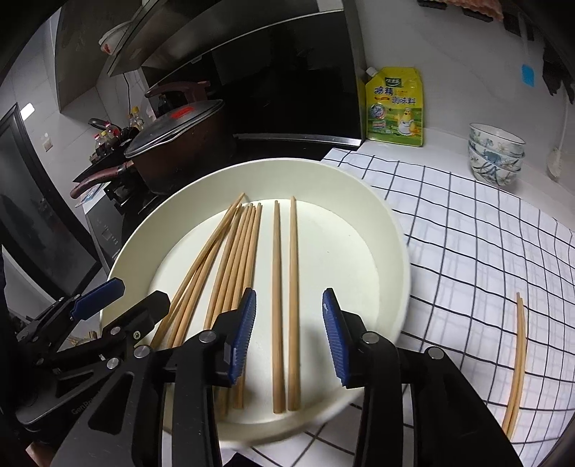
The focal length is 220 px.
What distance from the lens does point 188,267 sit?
0.245 m

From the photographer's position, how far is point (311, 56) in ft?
1.035

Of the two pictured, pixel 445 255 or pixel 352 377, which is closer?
pixel 352 377

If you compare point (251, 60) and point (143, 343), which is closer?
point (143, 343)

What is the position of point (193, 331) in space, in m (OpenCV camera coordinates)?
(-0.092, 0.083, 0.188)

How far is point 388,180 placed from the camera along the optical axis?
0.306 meters

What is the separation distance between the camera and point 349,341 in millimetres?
77

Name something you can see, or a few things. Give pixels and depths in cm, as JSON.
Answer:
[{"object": "white dish", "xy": [377, 216], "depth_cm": 17.9}]

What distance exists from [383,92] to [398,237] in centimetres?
38.8

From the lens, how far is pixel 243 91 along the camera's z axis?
1.512 feet

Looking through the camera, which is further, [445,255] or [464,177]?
[464,177]

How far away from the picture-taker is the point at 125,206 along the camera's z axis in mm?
501

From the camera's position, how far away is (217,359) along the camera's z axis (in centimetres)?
6.9

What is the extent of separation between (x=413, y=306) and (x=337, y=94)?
40.1cm

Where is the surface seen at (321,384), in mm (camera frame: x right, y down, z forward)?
(24, 104, 140)

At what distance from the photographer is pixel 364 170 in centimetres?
33.2

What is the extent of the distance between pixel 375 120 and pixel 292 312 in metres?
0.426

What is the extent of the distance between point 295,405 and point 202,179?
27.1cm
